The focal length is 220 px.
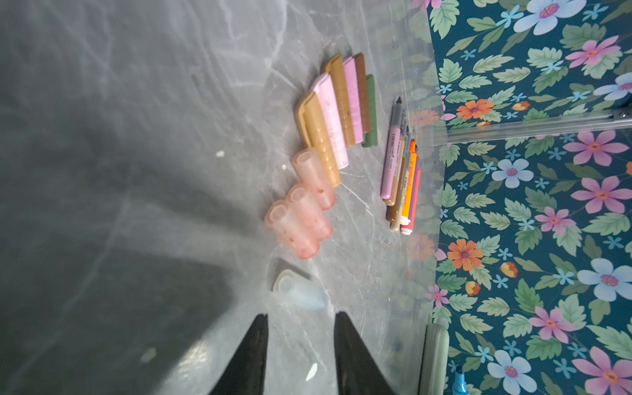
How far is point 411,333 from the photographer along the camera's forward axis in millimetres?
420

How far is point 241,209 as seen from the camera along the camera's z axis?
0.106 meters

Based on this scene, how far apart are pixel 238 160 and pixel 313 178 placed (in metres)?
0.045

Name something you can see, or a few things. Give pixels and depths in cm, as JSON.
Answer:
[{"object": "pale blue cap", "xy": [300, 290], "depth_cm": 13.6}]

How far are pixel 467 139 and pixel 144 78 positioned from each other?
35.70 inches

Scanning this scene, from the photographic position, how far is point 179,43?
81 millimetres

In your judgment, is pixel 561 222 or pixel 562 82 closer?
pixel 562 82

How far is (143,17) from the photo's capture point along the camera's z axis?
72 millimetres

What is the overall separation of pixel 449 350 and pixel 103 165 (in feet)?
2.815

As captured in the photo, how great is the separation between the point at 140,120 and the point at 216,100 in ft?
0.099

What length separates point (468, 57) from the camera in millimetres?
508

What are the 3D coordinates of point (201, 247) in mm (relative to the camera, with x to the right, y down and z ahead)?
(-42, 18, 91)

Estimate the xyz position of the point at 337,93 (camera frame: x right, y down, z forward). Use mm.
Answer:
(23, -69, 152)

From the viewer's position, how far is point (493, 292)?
61.6cm

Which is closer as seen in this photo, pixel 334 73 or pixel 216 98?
pixel 216 98

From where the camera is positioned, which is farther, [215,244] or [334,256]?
[334,256]

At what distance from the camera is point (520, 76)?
1.736 ft

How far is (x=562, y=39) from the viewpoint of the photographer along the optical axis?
44.2cm
